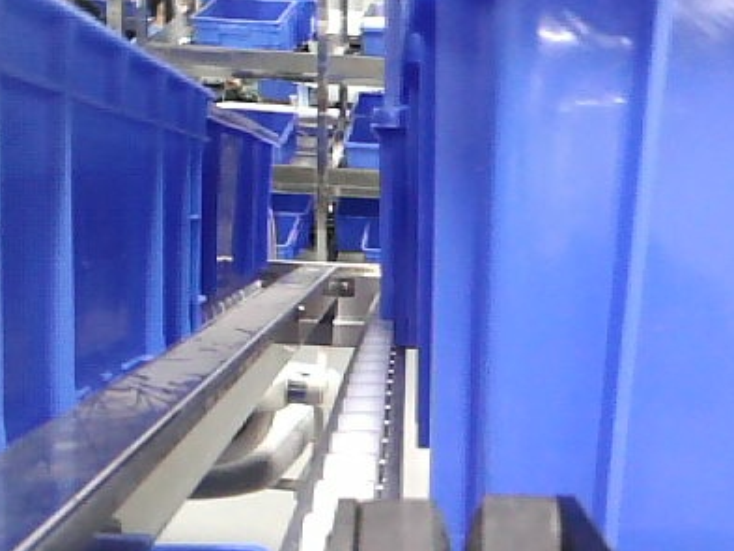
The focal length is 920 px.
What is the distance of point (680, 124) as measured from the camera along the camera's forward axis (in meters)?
0.179

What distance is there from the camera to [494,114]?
0.188 metres

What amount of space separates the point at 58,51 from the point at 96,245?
0.306 ft

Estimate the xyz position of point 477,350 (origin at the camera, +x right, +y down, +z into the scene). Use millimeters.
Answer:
(24, 17, 204)

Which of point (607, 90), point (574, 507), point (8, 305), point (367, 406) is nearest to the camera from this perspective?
point (574, 507)

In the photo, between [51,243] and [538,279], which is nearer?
[538,279]

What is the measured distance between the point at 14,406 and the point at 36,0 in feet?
0.449

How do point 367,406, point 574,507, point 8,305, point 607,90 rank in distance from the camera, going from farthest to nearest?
point 367,406
point 8,305
point 607,90
point 574,507

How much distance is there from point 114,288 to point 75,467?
0.516 ft

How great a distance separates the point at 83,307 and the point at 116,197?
0.060 meters

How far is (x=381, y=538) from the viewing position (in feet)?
0.327

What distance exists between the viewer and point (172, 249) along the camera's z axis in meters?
0.540

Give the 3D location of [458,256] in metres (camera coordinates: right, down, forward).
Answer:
(0.021, -0.004, 0.210)

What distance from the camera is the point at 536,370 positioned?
193mm

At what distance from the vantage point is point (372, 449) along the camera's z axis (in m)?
0.406

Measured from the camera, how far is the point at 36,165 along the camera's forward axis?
336 mm

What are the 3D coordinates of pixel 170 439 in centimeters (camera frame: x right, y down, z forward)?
(-7.8, 6.6, 37.8)

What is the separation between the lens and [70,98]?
363 mm

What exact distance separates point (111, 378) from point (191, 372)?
1.97 inches

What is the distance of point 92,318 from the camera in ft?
1.363

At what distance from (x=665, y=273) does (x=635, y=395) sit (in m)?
0.027

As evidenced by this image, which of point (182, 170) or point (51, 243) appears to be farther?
point (182, 170)
